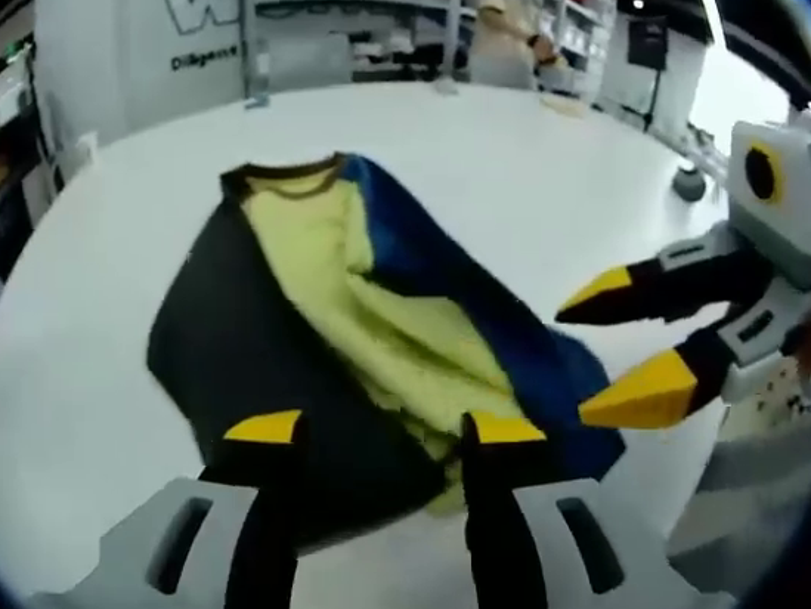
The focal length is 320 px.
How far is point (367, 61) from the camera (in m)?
1.864
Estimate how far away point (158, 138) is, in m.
0.576
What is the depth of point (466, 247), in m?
0.296
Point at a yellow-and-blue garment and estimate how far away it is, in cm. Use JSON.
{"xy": [440, 343], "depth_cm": 17.2}
